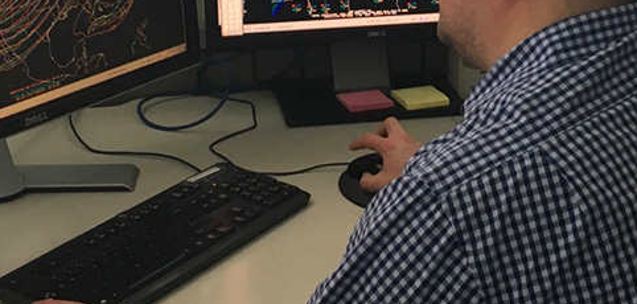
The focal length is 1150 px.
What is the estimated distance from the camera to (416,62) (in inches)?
84.4

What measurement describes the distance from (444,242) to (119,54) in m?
0.86

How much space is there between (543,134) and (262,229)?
595 millimetres

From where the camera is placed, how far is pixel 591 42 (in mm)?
1049

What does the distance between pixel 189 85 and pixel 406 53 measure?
41cm

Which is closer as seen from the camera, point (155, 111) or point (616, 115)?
point (616, 115)

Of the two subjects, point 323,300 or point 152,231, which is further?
point 152,231

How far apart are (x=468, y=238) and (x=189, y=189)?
71 centimetres

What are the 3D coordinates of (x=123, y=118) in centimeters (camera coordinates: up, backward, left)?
(6, -198, 33)

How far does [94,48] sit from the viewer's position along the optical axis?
163 centimetres

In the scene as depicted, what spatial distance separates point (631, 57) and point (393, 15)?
0.92 metres

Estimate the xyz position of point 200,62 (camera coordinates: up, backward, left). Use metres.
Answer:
(0.15, -1.87, 0.19)

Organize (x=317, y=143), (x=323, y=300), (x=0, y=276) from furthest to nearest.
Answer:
(x=317, y=143), (x=0, y=276), (x=323, y=300)

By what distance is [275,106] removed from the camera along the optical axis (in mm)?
2015

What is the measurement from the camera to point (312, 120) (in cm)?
191

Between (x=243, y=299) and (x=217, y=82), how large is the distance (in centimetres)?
85

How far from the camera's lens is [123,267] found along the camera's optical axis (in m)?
1.36

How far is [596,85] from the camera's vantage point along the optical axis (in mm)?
1012

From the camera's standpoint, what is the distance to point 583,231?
0.94 m

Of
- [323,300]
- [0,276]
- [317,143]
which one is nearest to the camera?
[323,300]

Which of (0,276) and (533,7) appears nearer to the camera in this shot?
(533,7)

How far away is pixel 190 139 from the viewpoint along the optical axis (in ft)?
6.11

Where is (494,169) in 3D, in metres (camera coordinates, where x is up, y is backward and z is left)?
(-0.01, -0.95, -0.15)
